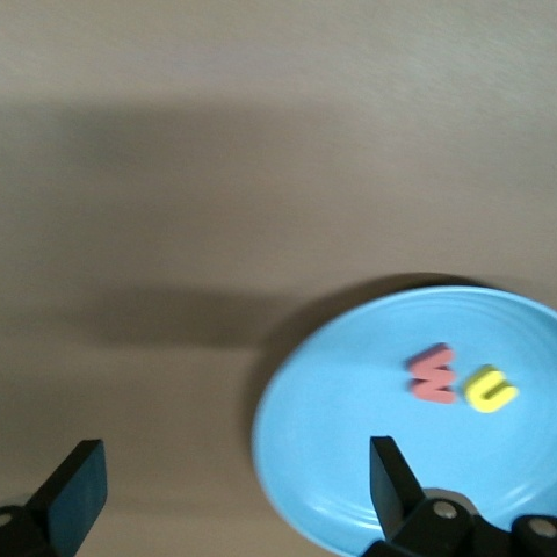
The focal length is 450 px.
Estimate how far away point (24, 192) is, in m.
0.23
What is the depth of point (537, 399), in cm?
25.5
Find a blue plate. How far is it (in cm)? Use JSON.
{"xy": [544, 486], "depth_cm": 26.8}
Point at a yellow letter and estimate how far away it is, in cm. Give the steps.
Location: (490, 390)
Opposite edges: (471, 406), (504, 376)
Size in the image = √((504 − 471)² + (406 − 376)²) = 45 px
Actual size ≈ 2.5 cm
Depth = focal length × actual size ÷ size in the image = 450 × 2.5 ÷ 45 = 25.0 cm
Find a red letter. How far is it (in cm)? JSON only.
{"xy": [432, 374], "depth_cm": 24.9}
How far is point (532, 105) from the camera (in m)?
0.20
